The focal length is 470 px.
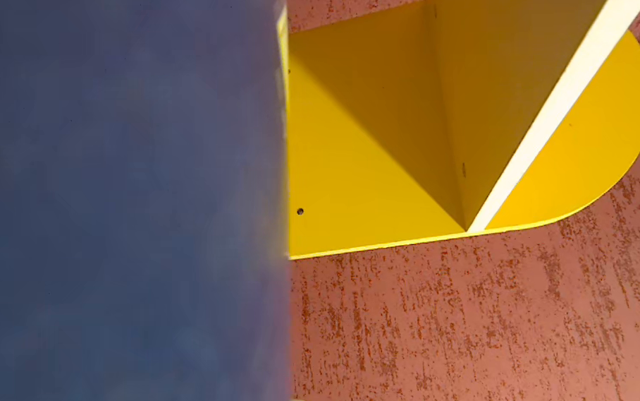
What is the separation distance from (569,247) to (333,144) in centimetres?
51.0

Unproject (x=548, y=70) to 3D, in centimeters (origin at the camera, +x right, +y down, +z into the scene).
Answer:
(8.6, -4.6, 21.1)

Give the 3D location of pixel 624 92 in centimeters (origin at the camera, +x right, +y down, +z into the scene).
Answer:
(22.4, -7.3, 41.7)

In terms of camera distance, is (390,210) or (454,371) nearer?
(390,210)

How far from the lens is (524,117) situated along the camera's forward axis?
0.243m

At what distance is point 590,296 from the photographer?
752 mm

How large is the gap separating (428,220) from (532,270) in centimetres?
44.4

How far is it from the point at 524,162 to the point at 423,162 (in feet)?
0.457

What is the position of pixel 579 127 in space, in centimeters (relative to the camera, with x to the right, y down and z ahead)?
(19.2, -4.9, 41.3)

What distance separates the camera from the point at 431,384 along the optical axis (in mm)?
729

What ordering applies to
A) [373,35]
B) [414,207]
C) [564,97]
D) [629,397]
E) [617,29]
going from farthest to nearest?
[629,397], [373,35], [414,207], [564,97], [617,29]

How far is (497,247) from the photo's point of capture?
789mm

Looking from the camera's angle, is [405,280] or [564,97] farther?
[405,280]

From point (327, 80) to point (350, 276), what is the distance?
411 mm

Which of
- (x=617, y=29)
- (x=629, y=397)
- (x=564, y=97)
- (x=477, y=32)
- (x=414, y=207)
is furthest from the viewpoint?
(x=629, y=397)

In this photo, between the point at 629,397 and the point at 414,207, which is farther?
the point at 629,397

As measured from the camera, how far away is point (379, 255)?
80.2cm

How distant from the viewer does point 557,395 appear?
710mm

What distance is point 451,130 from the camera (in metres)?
0.407

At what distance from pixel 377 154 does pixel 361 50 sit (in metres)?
0.097

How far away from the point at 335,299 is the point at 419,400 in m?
0.188

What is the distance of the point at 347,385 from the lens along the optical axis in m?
0.739

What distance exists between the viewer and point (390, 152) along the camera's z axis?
417mm
